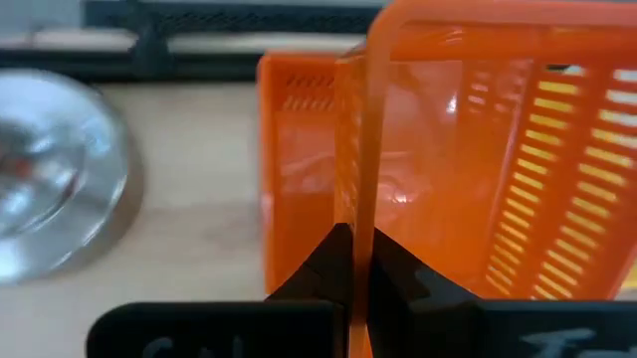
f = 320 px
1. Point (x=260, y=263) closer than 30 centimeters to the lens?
Yep.
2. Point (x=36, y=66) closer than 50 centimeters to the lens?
Yep.
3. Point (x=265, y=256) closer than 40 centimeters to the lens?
Yep.
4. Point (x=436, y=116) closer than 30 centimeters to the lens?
Yep.
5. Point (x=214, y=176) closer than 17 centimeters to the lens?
Nope.
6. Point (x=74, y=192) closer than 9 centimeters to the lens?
Nope.
